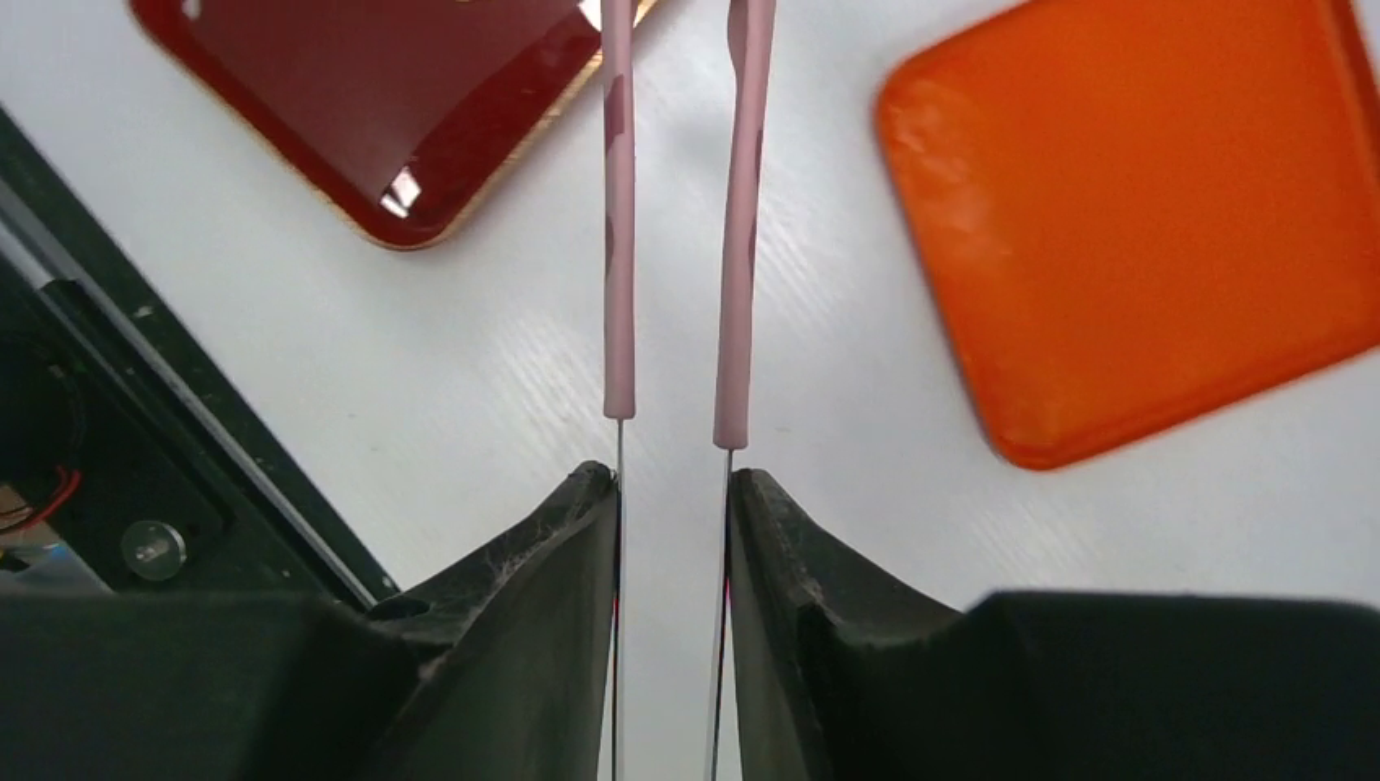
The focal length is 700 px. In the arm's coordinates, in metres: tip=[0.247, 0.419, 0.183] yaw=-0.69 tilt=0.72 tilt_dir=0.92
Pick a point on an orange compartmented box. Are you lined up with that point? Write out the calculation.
Orange compartmented box: pixel (1128, 142)
Spot straight below the gripper: (691, 372)
Gap right in the image ≈ 0.179 m
Gap up in the image ≈ 0.099 m
Image right, in the arm's axes = (cos(yaw), sin(yaw)) = (cos(-0.69), sin(-0.69)) = (0.771, -0.637)
Image up, in the arm's axes = (-sin(yaw), cos(yaw)) = (0.637, 0.771)
Move = gap right × image right + gap up × image up = 0.179 × (0.771, -0.637) + 0.099 × (0.637, 0.771) = (0.201, -0.038) m
New position = tip + move = (0.247, 0.419) + (0.201, -0.038) = (0.448, 0.381) m
Distance to move = √(0.201² + (-0.038)²) = 0.205 m
Lined up (within 0.02 m)? 0.205 ≥ 0.02, so no
